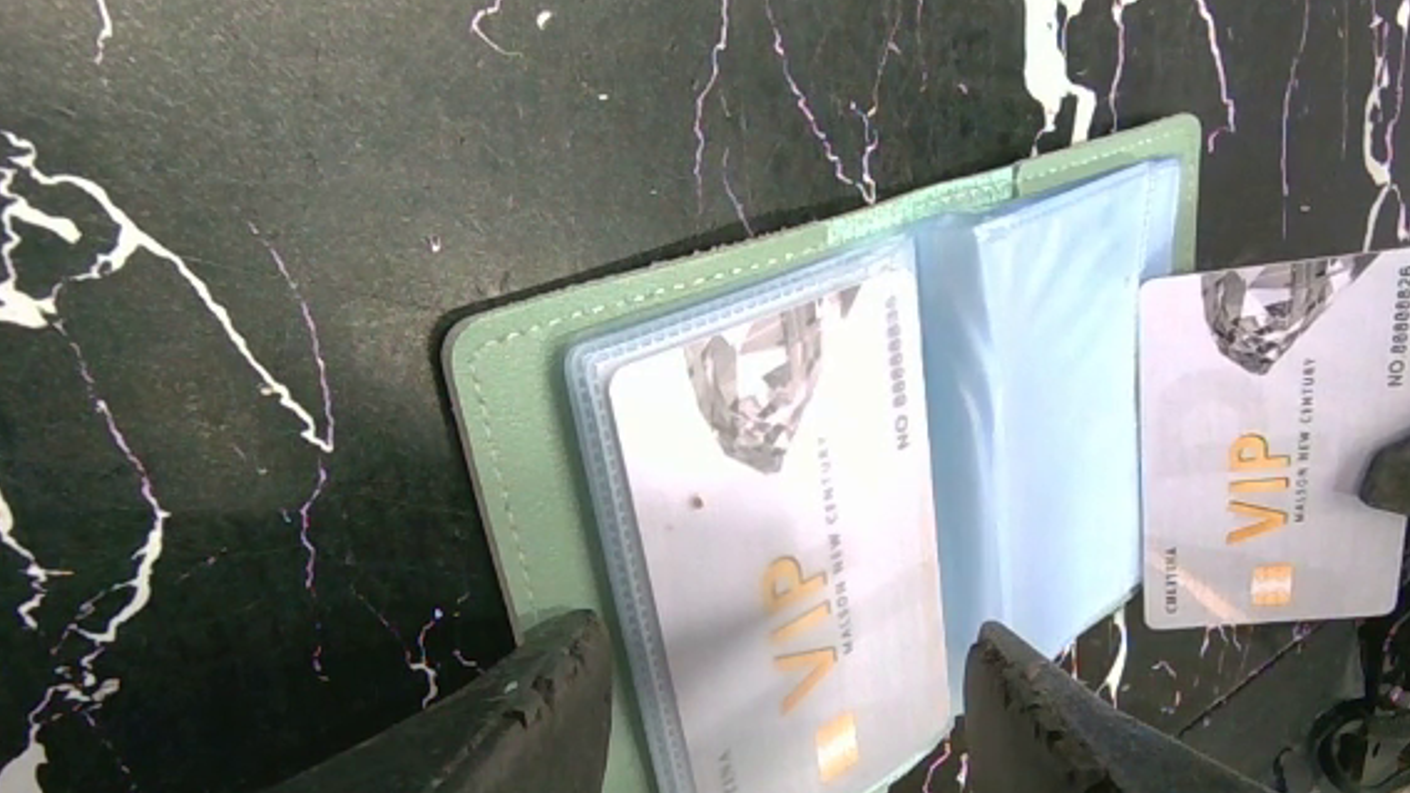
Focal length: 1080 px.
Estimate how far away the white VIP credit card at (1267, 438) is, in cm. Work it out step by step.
Physical span ≈ 5.1 cm
Edges: (1143, 440), (1404, 437)
Span in pixels = √((1404 − 1143)² + (440 − 437)²) = 261 px
Depth = focal length × physical span / span in pixels = 1080 × 5.1 / 261 = 21.1 cm
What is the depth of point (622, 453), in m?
0.138
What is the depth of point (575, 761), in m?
0.123
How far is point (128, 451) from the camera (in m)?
0.110
